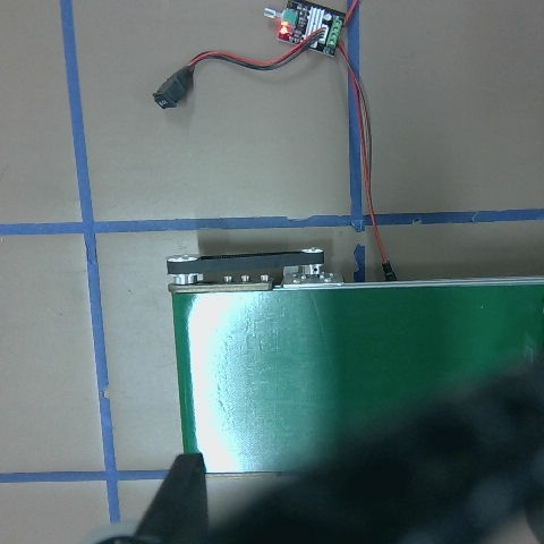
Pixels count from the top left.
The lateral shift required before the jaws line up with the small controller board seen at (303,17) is 2.9 cm to the left.
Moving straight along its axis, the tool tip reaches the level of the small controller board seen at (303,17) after 30.5 cm.
